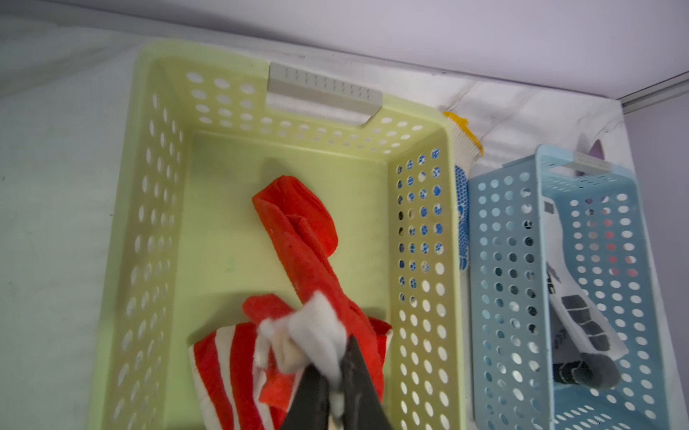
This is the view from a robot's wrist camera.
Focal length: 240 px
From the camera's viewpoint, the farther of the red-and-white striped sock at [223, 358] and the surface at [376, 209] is the surface at [376, 209].
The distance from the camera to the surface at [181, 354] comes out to 18 centimeters.
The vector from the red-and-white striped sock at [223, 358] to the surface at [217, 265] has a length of 6 centimeters.
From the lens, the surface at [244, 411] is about 16 centimeters away.
